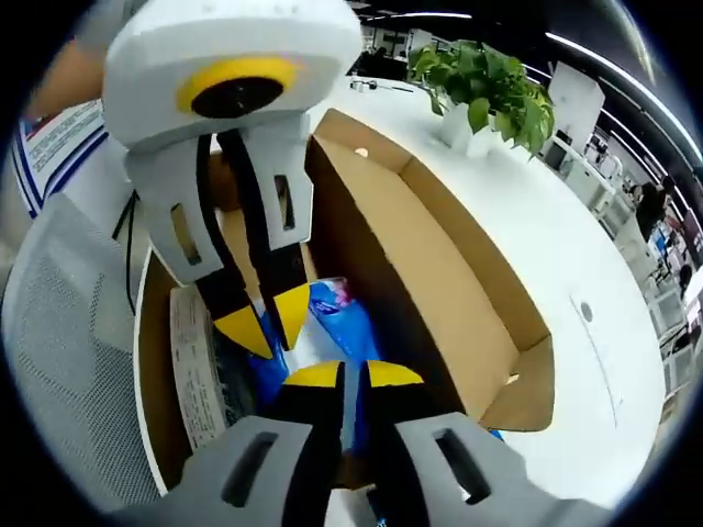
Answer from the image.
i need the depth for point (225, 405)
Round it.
From the look of it, point (225, 405) is 10 centimeters from the camera.
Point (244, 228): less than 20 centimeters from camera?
no
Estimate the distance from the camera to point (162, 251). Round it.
The depth of point (162, 251) is 7 centimeters.
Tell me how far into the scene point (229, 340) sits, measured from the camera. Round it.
Measured from the camera, point (229, 340) is 13 centimeters away.
